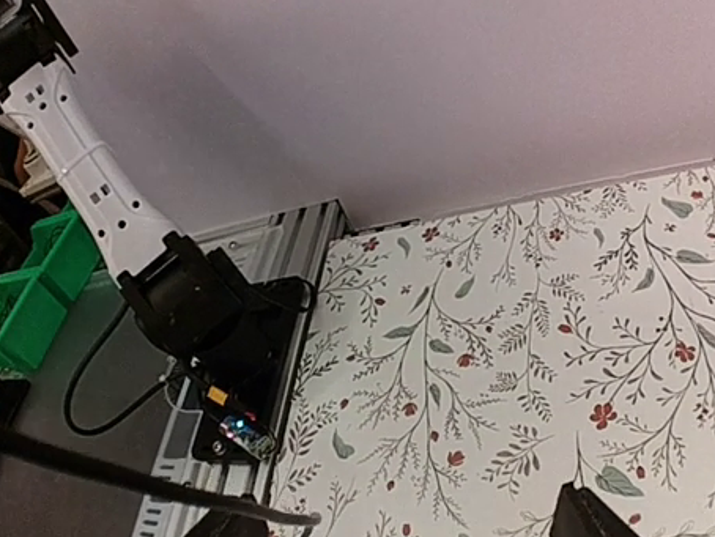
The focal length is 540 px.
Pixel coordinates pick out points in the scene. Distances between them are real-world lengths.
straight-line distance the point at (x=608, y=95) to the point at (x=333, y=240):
32.8 cm.
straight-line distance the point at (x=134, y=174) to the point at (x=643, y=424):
61.9 cm.
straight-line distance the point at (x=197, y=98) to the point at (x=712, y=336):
54.0 cm.
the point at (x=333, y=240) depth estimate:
59.0 cm.
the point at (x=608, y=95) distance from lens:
46.2 cm.
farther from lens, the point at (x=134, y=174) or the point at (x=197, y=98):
The point at (x=134, y=174).
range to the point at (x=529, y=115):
49.9 cm.
